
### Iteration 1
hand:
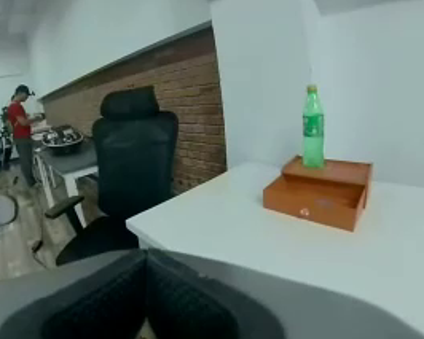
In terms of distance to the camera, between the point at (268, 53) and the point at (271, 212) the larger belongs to the point at (268, 53).
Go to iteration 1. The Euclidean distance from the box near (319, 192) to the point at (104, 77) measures 2.2 m.

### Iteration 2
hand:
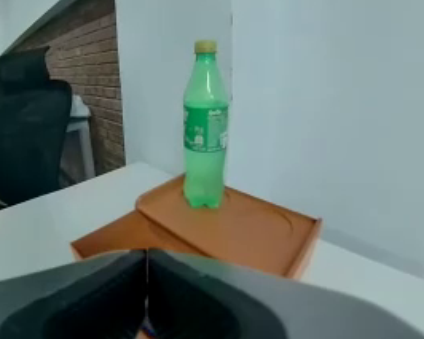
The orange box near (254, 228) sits 0.3 m from the camera.

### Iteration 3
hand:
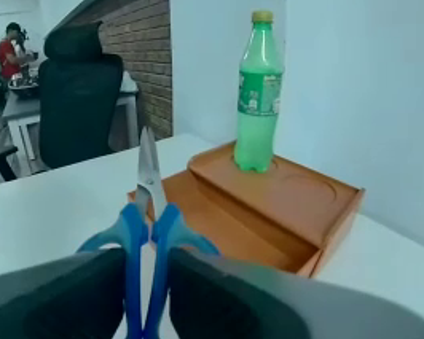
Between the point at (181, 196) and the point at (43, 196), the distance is 0.3 m.
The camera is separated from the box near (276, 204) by 0.3 m.
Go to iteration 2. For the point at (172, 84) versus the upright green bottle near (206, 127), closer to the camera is the upright green bottle near (206, 127).
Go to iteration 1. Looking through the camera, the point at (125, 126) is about 1.2 m away.
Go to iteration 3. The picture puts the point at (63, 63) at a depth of 0.8 m.
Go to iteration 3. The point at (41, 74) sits 0.9 m from the camera.
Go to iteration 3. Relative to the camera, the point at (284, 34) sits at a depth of 0.4 m.
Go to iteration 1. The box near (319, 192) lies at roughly 0.7 m from the camera.
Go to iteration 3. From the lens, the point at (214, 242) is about 0.3 m away.
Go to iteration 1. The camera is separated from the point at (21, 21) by 3.1 m.
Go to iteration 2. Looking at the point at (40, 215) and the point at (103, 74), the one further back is the point at (103, 74).
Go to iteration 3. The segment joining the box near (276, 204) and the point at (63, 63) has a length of 1.0 m.
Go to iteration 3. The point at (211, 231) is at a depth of 0.4 m.
